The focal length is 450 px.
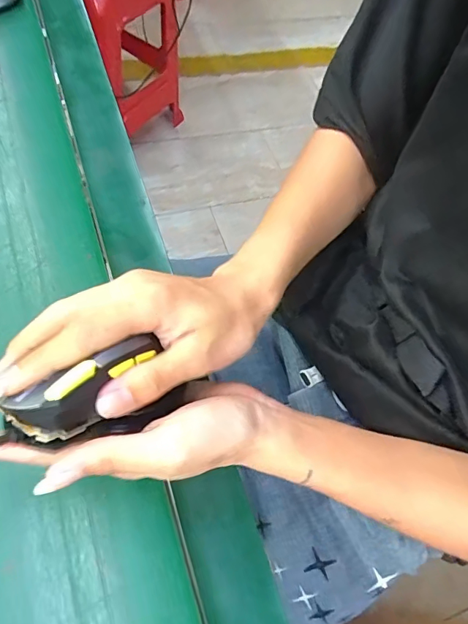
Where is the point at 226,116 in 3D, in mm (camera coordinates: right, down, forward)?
(-32, -673, 1574)

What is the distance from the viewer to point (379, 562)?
38.0cm

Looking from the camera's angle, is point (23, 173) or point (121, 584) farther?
point (23, 173)

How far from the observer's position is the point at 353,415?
381mm

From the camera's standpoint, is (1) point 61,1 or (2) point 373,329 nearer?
(2) point 373,329

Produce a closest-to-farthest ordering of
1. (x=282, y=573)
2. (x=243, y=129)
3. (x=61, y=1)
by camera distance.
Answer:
1. (x=282, y=573)
2. (x=61, y=1)
3. (x=243, y=129)

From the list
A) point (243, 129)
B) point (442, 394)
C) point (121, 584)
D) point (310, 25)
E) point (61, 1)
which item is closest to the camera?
point (121, 584)

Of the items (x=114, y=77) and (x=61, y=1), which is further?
(x=114, y=77)

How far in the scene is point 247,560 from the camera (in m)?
0.291

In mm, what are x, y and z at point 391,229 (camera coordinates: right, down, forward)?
(117, -62, 348)

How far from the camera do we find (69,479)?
0.669ft

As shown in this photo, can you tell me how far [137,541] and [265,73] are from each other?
5.927ft

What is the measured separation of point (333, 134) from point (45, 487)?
345mm

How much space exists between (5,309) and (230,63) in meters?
1.671

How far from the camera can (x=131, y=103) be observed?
125.6 cm

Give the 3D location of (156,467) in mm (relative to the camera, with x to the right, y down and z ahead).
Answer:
(-39, 78, 219)

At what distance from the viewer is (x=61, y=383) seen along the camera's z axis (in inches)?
8.11

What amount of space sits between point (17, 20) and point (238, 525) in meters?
0.570

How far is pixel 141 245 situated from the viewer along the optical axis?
38.5 cm

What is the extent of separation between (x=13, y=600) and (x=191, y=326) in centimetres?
19.9

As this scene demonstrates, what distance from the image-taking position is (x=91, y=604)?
26.0 cm

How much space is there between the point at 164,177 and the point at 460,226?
120.2 centimetres

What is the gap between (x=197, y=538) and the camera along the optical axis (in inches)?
11.46
